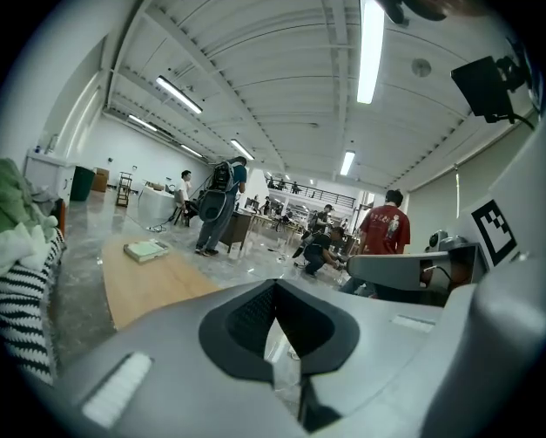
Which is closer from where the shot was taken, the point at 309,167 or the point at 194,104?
the point at 194,104

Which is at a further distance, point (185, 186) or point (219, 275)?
point (185, 186)

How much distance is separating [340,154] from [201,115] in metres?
3.763

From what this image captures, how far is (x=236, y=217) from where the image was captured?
7.309 feet

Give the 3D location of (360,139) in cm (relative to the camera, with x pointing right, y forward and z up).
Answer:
(175.6, 210.2, 159.4)

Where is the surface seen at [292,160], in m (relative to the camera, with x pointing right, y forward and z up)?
(0.657, 4.256, 1.990)

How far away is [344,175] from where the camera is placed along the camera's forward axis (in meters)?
3.895

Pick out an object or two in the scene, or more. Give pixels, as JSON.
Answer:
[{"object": "book", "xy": [146, 250]}]

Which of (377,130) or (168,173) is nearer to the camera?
(377,130)

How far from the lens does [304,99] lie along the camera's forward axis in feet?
5.457

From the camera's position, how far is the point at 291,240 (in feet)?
12.496

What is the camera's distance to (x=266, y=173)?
4606mm

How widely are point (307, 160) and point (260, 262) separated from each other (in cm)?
328.8

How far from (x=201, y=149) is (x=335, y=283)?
5921mm

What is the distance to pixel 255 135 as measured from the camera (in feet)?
10.654

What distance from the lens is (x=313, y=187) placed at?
439.9cm

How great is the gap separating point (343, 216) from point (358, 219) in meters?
0.557

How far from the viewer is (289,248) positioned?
378.6 cm
